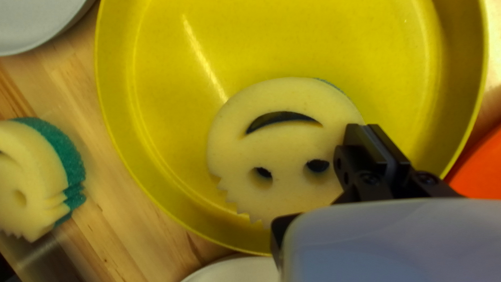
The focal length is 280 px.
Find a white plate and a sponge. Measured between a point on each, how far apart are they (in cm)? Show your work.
White plate: at (35, 19), depth ≈ 22.5 cm
Sponge: at (42, 170), depth ≈ 22.1 cm
Difference in the image plane ≈ 12.2 cm
Depth difference = 22.5 - 22.1 = 0.4 cm
Distance = sqrt(difference in the image plane^2 + depth difference^2) = sqrt(12.2^2 + 0.4^2) = 12.2 cm
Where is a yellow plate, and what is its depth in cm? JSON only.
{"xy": [186, 50], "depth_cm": 20.8}
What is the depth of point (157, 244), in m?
0.265
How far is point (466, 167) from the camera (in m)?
0.186
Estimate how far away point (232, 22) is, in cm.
19.6
